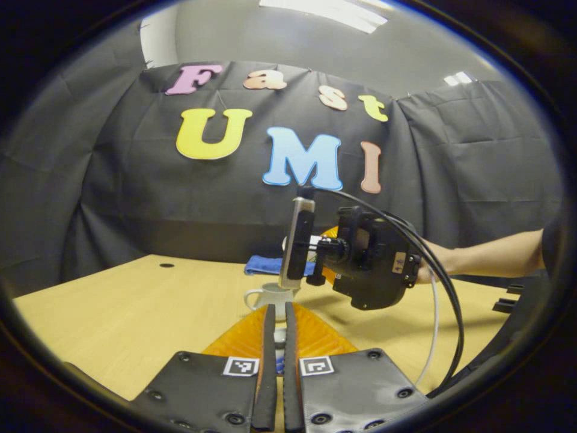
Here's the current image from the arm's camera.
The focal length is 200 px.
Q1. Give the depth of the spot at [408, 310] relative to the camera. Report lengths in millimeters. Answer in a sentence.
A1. The spot at [408, 310] has a depth from the camera of 363 millimeters.

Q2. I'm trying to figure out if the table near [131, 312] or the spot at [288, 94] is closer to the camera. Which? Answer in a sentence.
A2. Between the table near [131, 312] and the spot at [288, 94], the one closer to the camera is the table near [131, 312].

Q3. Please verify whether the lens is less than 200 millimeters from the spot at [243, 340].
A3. yes

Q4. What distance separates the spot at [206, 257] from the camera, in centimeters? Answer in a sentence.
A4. From the lens, the spot at [206, 257] is about 80.7 centimeters away.

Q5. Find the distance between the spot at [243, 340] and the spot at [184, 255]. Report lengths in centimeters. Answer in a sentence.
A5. The segment joining the spot at [243, 340] and the spot at [184, 255] has a length of 85.4 centimeters.

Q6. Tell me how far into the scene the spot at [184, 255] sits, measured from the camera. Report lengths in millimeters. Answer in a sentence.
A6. The camera sees the spot at [184, 255] at a depth of 786 millimeters.

